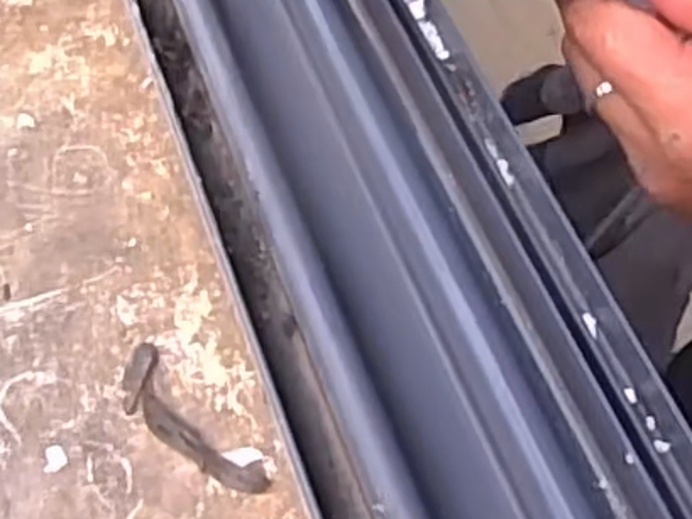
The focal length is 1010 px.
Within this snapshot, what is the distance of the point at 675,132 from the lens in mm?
250

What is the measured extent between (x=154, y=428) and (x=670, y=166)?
0.145m

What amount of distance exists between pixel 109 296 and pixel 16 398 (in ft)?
0.110

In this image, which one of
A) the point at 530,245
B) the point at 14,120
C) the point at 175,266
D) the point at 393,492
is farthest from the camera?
the point at 14,120

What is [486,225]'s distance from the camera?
24.3cm

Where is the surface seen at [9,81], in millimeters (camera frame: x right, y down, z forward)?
(-101, -53, 300)

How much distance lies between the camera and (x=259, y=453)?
23.7 cm

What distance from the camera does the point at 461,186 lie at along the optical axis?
250mm

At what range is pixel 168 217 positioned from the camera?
0.271m

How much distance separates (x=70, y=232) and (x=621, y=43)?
15.3 centimetres

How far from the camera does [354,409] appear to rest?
0.209 m

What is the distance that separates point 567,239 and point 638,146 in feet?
0.162

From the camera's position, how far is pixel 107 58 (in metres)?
0.300

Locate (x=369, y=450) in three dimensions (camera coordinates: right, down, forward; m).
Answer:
(0.005, 0.038, 0.204)

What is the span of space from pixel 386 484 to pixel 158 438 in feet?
0.219

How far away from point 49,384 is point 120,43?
10.9cm

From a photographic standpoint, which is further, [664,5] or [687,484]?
[664,5]

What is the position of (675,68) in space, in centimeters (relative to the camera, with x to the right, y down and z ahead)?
(8.3, -4.8, 25.0)

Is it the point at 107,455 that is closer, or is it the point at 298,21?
the point at 107,455

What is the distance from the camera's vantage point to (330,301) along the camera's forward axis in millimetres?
220

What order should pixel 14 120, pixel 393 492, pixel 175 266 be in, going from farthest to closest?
pixel 14 120 → pixel 175 266 → pixel 393 492

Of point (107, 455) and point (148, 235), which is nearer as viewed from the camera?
point (107, 455)

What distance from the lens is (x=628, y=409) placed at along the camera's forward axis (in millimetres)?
218
